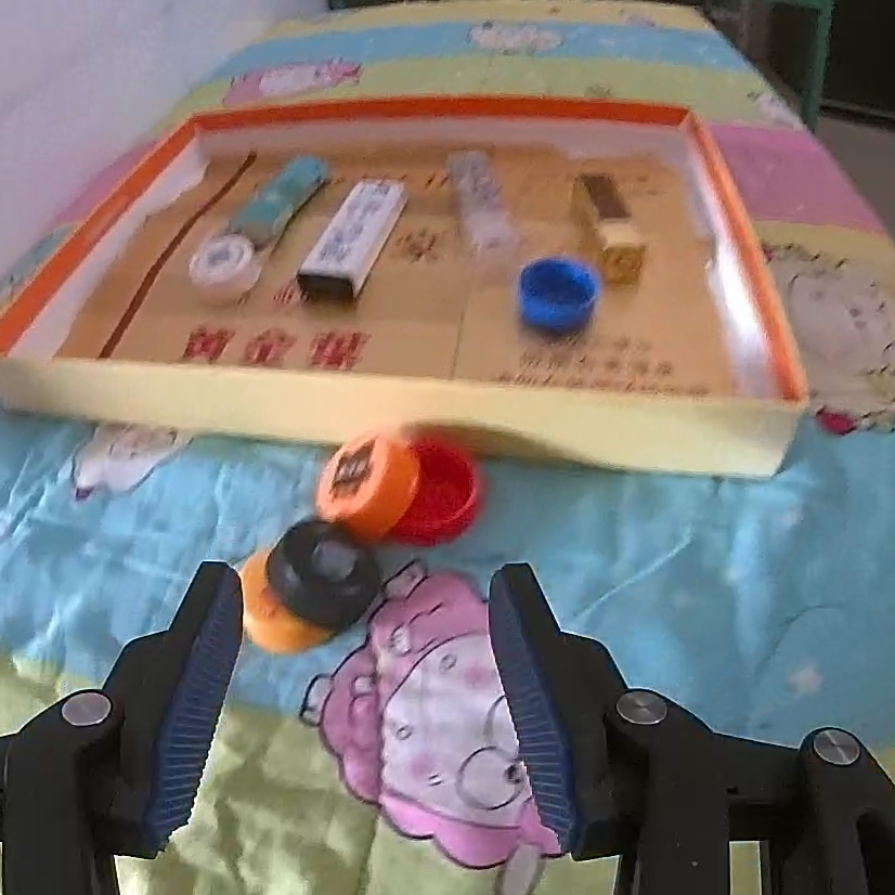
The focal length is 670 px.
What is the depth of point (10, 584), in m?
0.195
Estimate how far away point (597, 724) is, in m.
0.075
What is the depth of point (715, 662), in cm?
15.0
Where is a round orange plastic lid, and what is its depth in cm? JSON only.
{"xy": [367, 483], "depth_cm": 18.2}
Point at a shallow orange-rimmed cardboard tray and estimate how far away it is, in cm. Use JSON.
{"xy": [686, 375], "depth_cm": 21.9}
